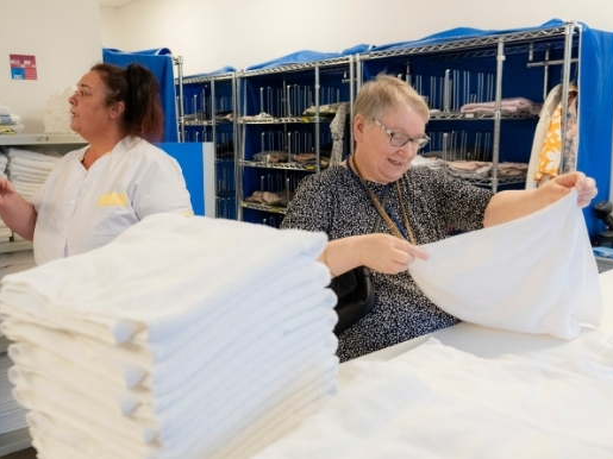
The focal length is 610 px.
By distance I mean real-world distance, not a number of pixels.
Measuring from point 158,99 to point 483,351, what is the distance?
1492 mm

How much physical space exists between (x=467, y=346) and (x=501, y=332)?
152 mm

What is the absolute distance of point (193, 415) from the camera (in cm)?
63

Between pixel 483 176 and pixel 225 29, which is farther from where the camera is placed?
pixel 225 29

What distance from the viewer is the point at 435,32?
466 cm

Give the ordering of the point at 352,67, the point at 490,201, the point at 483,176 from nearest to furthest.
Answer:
the point at 490,201 < the point at 483,176 < the point at 352,67

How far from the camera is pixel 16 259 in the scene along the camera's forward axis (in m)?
2.52

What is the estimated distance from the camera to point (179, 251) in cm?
71

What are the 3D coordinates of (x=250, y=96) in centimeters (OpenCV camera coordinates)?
(-55, -129, 594)

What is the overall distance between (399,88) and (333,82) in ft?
12.3

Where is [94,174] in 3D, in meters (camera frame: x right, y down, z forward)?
(-0.73, -0.19, 2.10)

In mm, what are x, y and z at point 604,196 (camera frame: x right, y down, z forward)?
(1790, -197, 3725)

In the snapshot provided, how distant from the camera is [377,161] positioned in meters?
1.87

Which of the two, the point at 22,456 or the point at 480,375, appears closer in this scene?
the point at 480,375

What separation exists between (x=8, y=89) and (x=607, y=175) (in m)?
3.32

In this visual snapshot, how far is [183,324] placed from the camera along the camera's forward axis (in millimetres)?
580

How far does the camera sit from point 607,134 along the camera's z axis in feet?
11.9

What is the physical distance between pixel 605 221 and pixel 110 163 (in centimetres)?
285

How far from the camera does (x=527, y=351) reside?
1495 mm

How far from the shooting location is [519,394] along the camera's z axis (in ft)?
3.37

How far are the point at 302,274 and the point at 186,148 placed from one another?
2.16 m

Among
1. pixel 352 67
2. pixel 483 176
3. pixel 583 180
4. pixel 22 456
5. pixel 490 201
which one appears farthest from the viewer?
pixel 352 67
